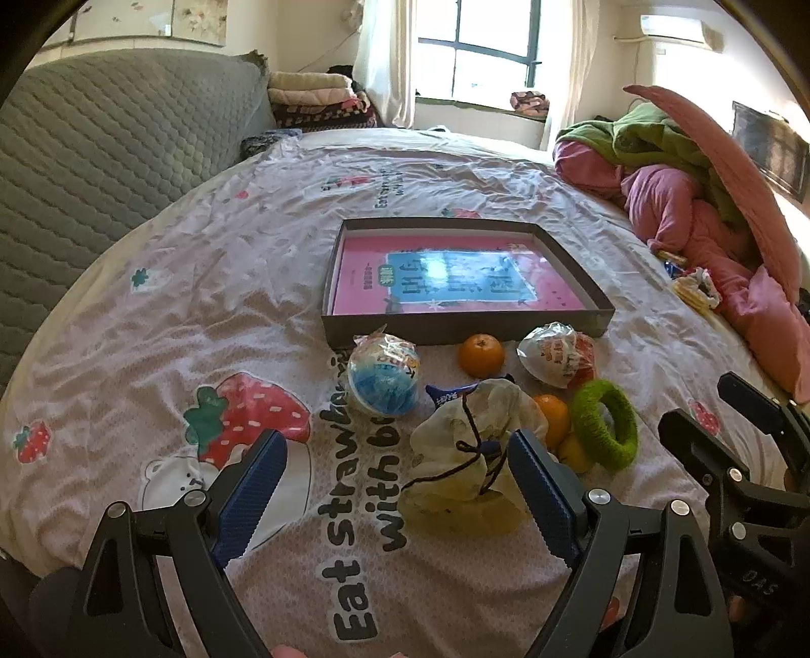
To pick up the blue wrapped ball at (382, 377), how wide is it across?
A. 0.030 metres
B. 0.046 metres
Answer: B.
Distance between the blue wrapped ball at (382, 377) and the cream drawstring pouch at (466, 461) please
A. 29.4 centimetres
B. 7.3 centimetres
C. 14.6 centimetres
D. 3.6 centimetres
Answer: B.
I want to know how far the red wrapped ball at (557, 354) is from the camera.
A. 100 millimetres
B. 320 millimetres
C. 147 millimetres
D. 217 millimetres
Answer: D.
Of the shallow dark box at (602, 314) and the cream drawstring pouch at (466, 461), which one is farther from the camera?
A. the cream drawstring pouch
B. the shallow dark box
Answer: B.
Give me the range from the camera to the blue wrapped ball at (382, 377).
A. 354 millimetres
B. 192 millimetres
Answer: B.
